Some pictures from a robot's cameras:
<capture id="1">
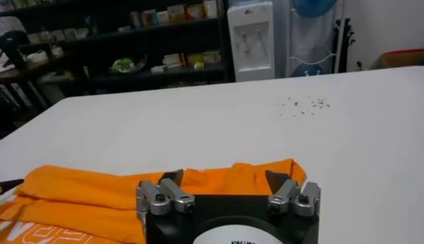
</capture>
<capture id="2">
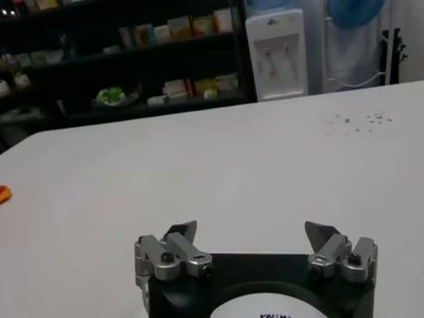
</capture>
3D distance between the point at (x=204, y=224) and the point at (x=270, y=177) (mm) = 123
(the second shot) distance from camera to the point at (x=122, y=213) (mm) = 437
